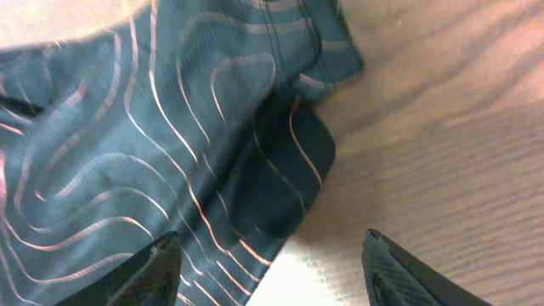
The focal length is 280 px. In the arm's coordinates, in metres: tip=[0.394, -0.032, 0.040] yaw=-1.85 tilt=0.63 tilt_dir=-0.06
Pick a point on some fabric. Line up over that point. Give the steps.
Fabric: at (165, 137)
Where the gripper would land: (284, 237)
Error right in the image ≈ -0.065 m
Error up in the image ≈ 0.053 m
Image right, in the arm's axes = (cos(yaw), sin(yaw)) = (cos(-1.85), sin(-1.85)) = (-0.276, -0.961)
Image up, in the arm's axes = (-sin(yaw), cos(yaw)) = (0.961, -0.276)
Move = error right × image right + error up × image up = -0.065 × (-0.276, -0.961) + 0.053 × (0.961, -0.276) = (0.069, 0.048) m
Target = tip + move = (0.394, -0.032) + (0.069, 0.048) = (0.463, 0.016) m
Length of the move = √(0.069² + 0.048²) = 0.084 m
Lined up already (within 0.02 m)? 0.084 ≥ 0.02, so no
